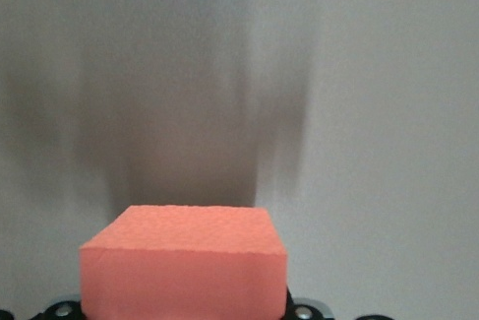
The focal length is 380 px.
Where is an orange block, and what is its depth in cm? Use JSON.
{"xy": [183, 283], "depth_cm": 10.4}
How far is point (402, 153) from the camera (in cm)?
18.5
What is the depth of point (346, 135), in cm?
18.1
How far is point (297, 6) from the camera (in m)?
0.17
